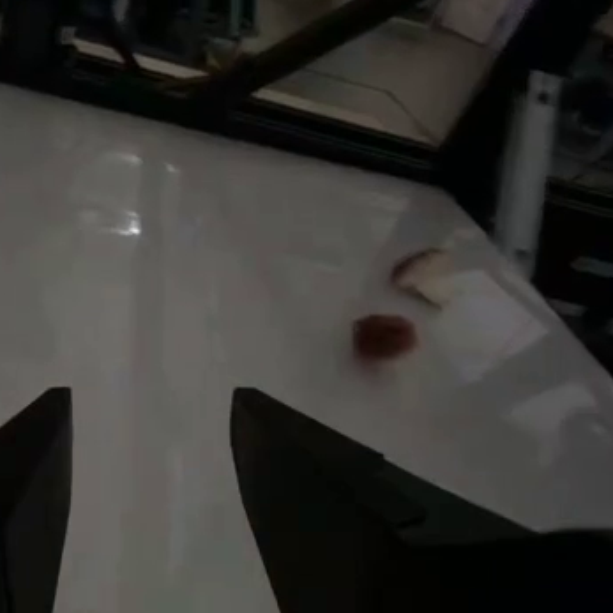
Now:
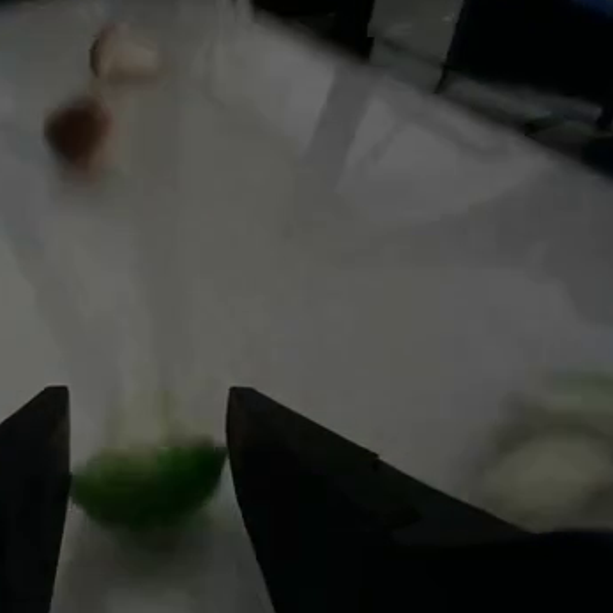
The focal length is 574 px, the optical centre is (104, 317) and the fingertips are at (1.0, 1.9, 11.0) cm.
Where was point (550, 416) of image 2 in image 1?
out of view
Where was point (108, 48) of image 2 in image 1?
[423, 267]
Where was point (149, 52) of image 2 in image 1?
[448, 284]
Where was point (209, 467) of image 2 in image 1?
out of view
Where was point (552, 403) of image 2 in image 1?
out of view
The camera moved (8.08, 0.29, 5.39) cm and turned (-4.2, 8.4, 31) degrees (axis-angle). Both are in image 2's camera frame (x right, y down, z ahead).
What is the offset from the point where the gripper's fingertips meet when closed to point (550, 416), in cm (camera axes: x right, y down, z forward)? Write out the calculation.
Same point in image 1: out of view, so can't triangulate
Depth ≈ 11.1 cm
Right of the camera ≈ 8.8 cm
Down from the camera ≈ 1.9 cm
Offset = (right, down, depth) − fingertips = (8.8, 1.9, 11.1) − (1.0, 1.9, 11.0) = (7.8, 0.0, 0.1) cm
Would the fingertips close on that exact spot? no
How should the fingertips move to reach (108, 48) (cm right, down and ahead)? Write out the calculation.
Same point in image 1: (423, 267)
Lens distortion: small
With the camera's turn undone = (423, 267) rotated by (4.2, -8.4, -31) degrees = (252, 101)
Disparity in x = 252 − 108 = 144 px
Pixels from centre = 252 − 104 = 148 px
Depth = (focal length × move right − pixels from centre × move ahead) ÷ disparity = (574 × 8.08 − 148 × 5.39) ÷ 144 = (4637.92 − 797.72) ÷ 144 = 3840.2 ÷ 144 = 26.7 cm
Right of the camera = (x − centre x) × depth ÷ focal length = (108 − 104) × 26.7 ÷ 574 = 0.2 cm
Down from the camera = (y − centre y) × depth ÷ focal length = (48 − 317) × 26.7 ÷ 574 = -12.5 cm
Offset = (right, down, depth) − fingertips = (0.2, -12.5, 26.7) − (1.0, 1.9, 11.0) = (-0.8, -14.4, 15.7) cm
Would the fingertips close on that exact spot? no
